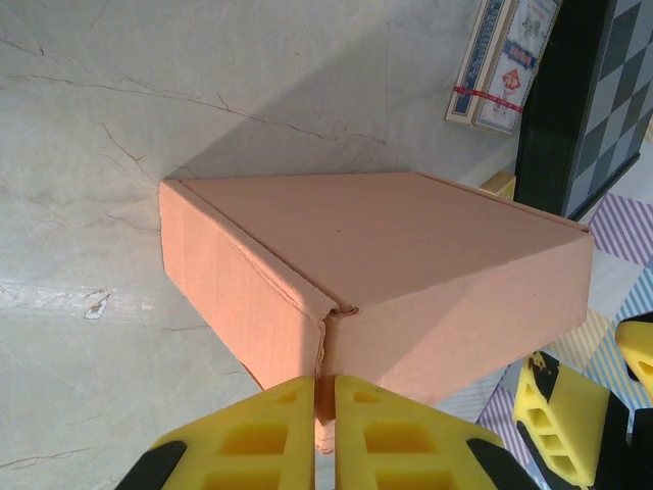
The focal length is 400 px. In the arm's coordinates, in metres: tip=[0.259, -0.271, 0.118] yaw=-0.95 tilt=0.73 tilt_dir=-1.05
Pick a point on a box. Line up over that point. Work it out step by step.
Box: at (388, 265)
Where the gripper would land: (258, 338)
Offset right in the picture ≈ 0.035 m
Offset up in the picture ≈ 0.015 m
Picture right, in the arm's axes = (cos(yaw), sin(yaw)) = (cos(-0.95), sin(-0.95)) = (0.582, -0.813)
Picture up, in the arm's axes = (-sin(yaw), cos(yaw)) = (0.813, 0.582)
Move = offset right × picture right + offset up × picture up = 0.035 × (0.582, -0.813) + 0.015 × (0.813, 0.582) = (0.033, -0.020) m
New position = tip + move = (0.259, -0.271) + (0.033, -0.020) = (0.292, -0.291) m
Distance to move = √(0.033² + (-0.020)²) = 0.039 m
Lined up to begin with (within 0.02 m)? 0.039 ≥ 0.02, so no
